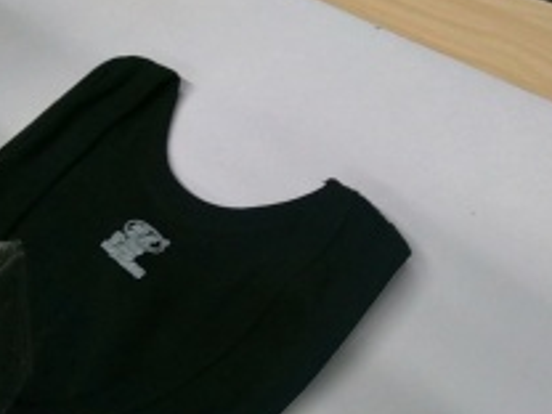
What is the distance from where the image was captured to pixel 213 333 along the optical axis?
23.6 cm

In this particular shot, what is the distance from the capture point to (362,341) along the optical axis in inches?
9.15

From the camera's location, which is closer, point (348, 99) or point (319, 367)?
point (319, 367)

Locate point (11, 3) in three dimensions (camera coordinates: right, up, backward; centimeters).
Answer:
(-18.4, 14.2, -39.6)

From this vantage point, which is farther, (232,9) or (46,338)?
(232,9)

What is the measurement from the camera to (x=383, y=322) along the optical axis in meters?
0.24

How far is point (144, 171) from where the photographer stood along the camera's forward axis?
0.29 m

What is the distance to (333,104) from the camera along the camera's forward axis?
0.31m

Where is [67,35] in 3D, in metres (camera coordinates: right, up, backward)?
(-0.134, 0.110, -0.368)

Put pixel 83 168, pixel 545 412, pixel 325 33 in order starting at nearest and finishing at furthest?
1. pixel 545 412
2. pixel 83 168
3. pixel 325 33

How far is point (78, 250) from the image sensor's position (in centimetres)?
26.9

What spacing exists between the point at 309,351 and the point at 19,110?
0.739 feet

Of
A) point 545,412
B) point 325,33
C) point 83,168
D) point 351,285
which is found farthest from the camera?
point 325,33

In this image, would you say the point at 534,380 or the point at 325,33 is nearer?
the point at 534,380

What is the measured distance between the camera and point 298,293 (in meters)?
0.24

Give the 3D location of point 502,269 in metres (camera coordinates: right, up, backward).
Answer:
(0.095, -0.026, -0.244)

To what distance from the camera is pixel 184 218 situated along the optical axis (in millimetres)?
272

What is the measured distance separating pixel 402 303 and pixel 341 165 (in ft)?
0.25

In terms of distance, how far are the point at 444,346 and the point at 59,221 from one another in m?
0.19

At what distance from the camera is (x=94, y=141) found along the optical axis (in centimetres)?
30.5

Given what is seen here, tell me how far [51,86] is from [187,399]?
215 millimetres

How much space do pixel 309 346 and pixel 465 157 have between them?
0.397 ft

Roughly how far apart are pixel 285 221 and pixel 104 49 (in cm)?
17.7
